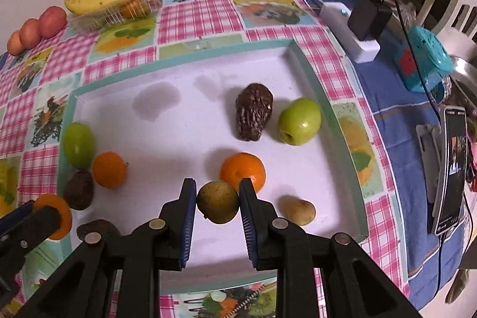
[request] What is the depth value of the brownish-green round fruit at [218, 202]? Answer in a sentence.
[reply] The brownish-green round fruit at [218, 202] lies at roughly 10.8 cm from the camera.
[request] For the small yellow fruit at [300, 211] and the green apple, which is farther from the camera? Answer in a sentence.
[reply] Of the pair the small yellow fruit at [300, 211] and the green apple, the one farther out is the green apple.
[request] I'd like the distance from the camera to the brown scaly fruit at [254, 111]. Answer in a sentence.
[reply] In this image, the depth of the brown scaly fruit at [254, 111] is roughly 18.7 cm.
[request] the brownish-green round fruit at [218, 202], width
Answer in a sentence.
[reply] Edge to edge, the brownish-green round fruit at [218, 202] spans 2.5 cm.
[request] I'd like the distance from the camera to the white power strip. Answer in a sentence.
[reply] The photo places the white power strip at a depth of 23.2 cm.
